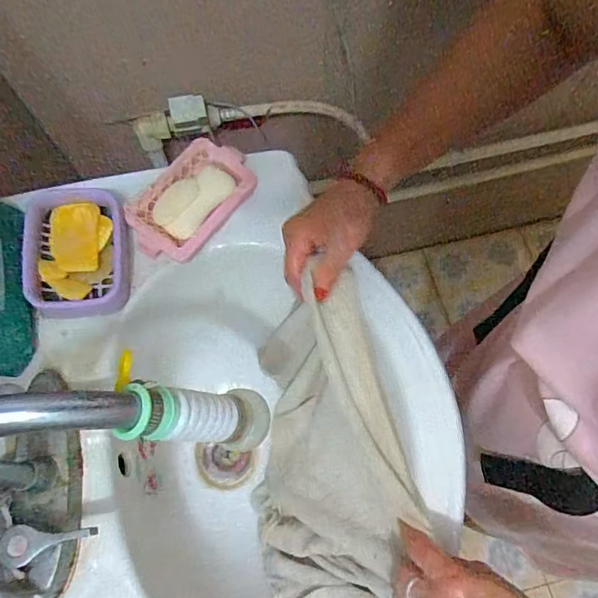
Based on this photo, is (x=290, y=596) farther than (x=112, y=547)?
Yes

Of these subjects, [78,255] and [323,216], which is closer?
[323,216]

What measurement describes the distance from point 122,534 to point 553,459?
360 mm

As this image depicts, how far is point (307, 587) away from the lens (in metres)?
0.42

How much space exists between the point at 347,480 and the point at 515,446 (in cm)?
16.1

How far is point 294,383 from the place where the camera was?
52.6 centimetres

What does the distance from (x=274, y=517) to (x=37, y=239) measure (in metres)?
0.36

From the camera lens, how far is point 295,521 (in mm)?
460

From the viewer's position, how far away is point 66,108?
0.66 metres

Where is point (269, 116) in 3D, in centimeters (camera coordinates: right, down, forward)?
(-4.6, -28.8, 75.4)

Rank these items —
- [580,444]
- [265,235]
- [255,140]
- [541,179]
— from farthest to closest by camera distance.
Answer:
[255,140] > [541,179] > [265,235] > [580,444]

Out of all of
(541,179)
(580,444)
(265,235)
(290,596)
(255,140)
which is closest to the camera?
(580,444)

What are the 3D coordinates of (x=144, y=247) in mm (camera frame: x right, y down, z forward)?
(-158, -52, 481)

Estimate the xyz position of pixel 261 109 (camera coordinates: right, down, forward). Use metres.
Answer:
(-0.058, -0.293, 0.738)

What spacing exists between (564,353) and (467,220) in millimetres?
377

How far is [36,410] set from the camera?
0.648ft

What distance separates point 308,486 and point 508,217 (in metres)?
0.43

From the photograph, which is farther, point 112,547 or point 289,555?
point 289,555

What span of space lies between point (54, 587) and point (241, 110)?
64.5 centimetres

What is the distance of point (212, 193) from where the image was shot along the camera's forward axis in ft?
1.64

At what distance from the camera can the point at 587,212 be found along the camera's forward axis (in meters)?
0.27

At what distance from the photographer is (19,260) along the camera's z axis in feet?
1.43

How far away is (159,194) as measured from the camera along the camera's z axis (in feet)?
1.61
